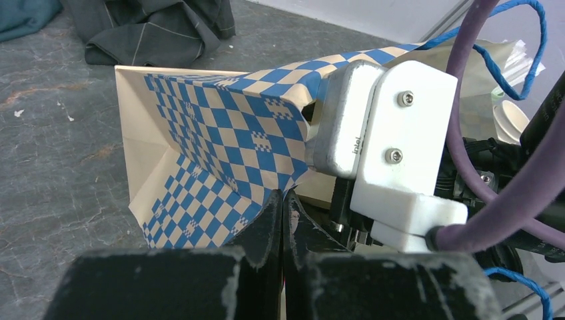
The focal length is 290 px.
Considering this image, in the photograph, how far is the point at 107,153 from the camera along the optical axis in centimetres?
34.5

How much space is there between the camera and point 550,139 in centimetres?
6.1

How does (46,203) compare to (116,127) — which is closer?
(46,203)

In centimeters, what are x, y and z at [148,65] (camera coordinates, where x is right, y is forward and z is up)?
(-19.8, 40.7, 13.7)

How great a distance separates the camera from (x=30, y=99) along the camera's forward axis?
0.335 meters

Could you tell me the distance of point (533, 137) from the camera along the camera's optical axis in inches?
5.10

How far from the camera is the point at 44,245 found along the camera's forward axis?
0.280m

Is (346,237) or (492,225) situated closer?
(492,225)

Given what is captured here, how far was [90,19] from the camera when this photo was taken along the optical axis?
0.381 metres

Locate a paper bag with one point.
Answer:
(220, 133)

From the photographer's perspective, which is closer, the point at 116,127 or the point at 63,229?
the point at 63,229

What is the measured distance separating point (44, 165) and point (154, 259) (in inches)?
14.68

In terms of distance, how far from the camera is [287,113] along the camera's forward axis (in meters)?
0.130

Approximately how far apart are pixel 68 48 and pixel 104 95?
0.084 meters

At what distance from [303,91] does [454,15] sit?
0.932 metres

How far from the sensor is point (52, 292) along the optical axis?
0.267m

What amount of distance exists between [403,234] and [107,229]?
325 mm

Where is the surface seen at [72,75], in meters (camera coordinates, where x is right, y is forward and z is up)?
(-0.279, 0.369, 0.111)
